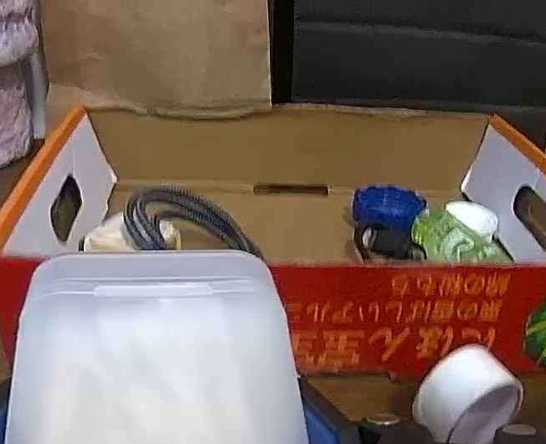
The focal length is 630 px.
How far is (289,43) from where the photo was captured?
50.4 cm

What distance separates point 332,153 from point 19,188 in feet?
0.83

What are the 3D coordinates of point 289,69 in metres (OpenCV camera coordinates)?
(0.016, -0.127, 0.514)

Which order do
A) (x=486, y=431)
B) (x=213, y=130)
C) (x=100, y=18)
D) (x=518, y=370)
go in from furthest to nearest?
(x=100, y=18) > (x=213, y=130) > (x=518, y=370) > (x=486, y=431)

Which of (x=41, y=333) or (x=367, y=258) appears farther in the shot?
(x=367, y=258)

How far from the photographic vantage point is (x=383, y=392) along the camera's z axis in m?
0.29

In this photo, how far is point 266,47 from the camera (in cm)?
53.4

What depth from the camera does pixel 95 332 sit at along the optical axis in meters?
0.13

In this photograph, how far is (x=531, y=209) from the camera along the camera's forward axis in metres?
0.40

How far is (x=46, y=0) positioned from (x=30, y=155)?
0.14 metres

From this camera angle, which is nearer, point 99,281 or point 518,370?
point 99,281

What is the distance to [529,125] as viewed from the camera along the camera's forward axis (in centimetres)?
55.1

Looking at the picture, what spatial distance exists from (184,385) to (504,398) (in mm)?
186

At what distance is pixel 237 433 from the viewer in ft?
0.38

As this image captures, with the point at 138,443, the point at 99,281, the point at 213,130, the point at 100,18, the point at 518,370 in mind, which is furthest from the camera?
the point at 100,18

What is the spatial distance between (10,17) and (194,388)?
44.6 cm

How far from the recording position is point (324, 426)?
0.12m

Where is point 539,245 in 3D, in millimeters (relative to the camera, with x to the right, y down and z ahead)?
(175, 14, 382)

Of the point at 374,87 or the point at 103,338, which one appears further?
the point at 374,87

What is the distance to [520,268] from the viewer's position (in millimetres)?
271

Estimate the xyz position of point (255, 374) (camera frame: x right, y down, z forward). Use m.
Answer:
(-0.003, 0.031, 0.125)

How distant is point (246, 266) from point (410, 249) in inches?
10.40
